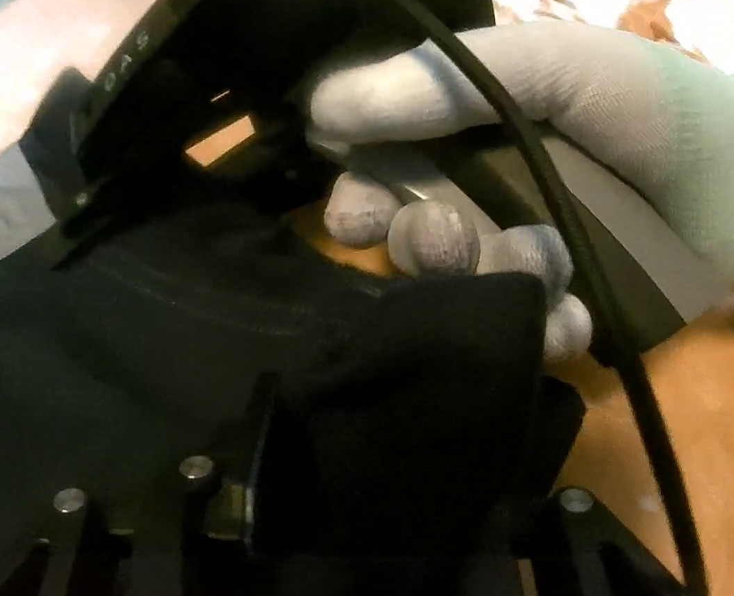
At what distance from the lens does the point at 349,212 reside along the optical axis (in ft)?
0.421

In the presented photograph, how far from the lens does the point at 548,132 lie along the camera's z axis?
11.8cm

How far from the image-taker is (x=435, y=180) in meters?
0.127

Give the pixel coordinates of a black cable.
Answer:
[578, 233]

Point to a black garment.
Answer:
(70, 372)

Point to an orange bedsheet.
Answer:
(718, 442)

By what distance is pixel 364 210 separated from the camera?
0.419 ft
